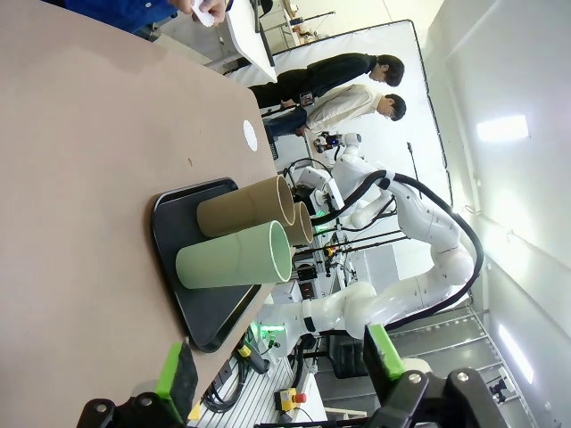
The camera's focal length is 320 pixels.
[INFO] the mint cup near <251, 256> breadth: 7.0 centimetres
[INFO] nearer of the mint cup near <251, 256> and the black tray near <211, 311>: The mint cup
